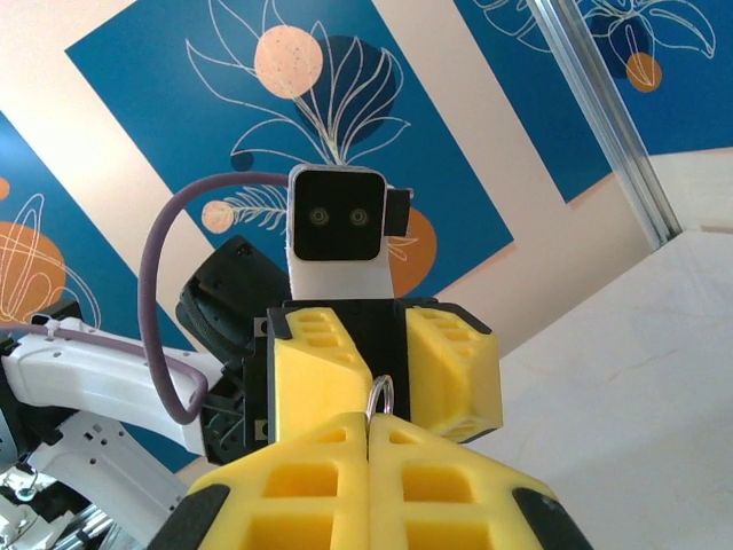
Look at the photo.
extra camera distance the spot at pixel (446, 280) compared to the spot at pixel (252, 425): 0.556 m.
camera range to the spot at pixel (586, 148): 0.749 m.
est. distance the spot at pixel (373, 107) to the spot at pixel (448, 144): 0.133 m.
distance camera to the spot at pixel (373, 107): 0.698 m.
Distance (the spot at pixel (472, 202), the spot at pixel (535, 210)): 0.112 m.
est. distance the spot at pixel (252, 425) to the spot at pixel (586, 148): 0.747 m.
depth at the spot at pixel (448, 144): 0.721 m.
